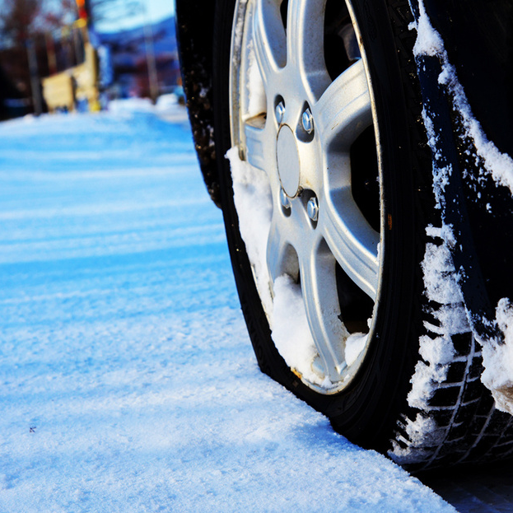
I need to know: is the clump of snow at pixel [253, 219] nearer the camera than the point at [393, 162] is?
no
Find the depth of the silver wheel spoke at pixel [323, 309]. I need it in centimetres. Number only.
81
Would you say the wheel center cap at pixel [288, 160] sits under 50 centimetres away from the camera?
no
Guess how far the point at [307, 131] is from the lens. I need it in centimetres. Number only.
79
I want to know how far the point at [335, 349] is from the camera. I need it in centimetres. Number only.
79
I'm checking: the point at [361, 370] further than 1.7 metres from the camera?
no
